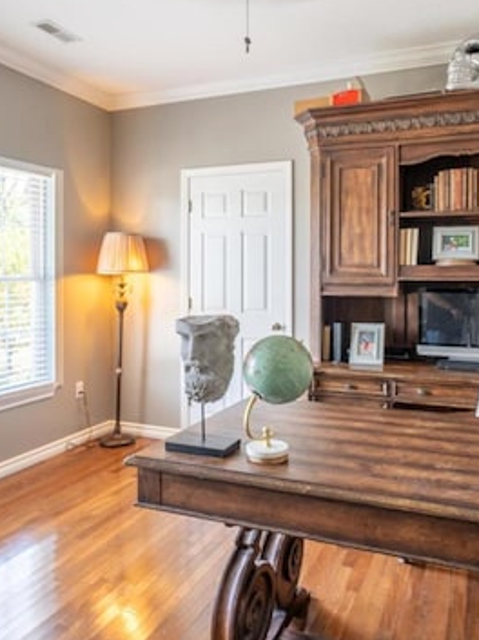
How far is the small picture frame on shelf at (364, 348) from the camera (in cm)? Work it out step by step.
Opposite edges: (367, 322), (367, 368)
Actual span: about 27.7 cm
Span in the image = 368 - 322 = 46 px
Focal length: about 520 px
Depth = focal length * actual span / span in the image = 520 * 27.7 / 46 = 313.1 cm
